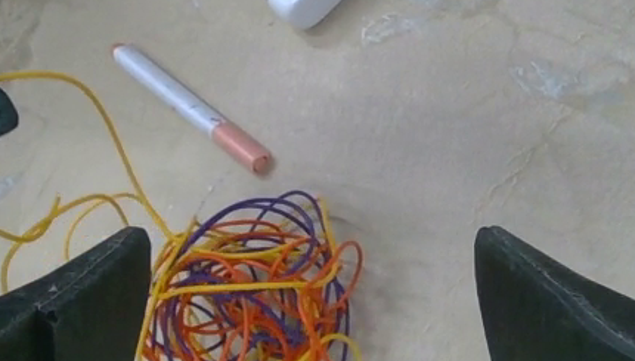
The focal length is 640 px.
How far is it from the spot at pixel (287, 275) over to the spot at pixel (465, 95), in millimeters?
111 millimeters
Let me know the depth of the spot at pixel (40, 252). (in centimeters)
36.0 centimeters
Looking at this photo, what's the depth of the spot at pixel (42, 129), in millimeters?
382 millimeters
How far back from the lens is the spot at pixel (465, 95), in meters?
0.285 meters
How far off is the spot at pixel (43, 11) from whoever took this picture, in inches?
16.0 inches
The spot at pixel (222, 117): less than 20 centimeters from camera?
no
